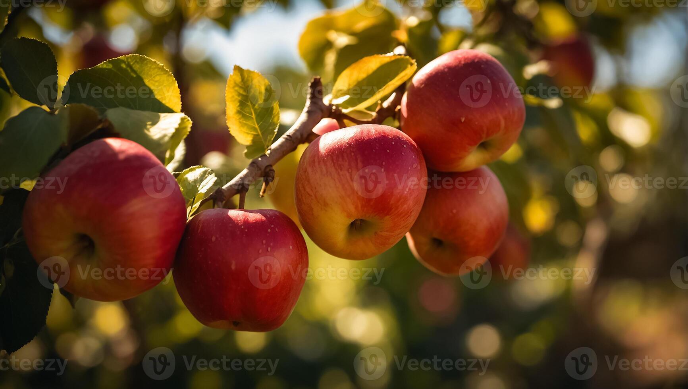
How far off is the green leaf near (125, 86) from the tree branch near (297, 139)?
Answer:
About 0.094 m apart.
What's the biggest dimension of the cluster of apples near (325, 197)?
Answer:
That's around 0.251 m.
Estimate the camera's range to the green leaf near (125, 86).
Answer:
Depth: 0.316 m.
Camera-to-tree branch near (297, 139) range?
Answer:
0.334 m or so.
